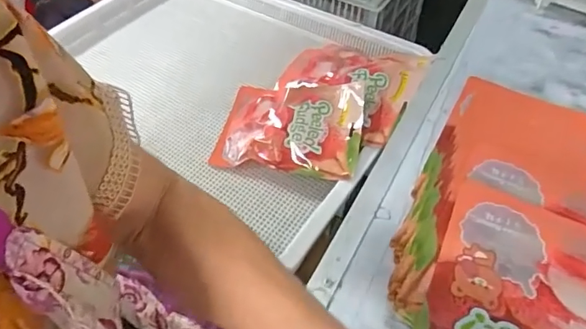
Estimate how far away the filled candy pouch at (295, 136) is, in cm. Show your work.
Opposite edges: (227, 118), (362, 133)
True span ≈ 19.7 cm
Span in the image = √((362 - 227)² + (133 - 118)²) = 136 px
Focal length ≈ 460 px
Distance from the camera = focal length × true span / span in the image = 460 × 19.7 / 136 = 66.6 cm
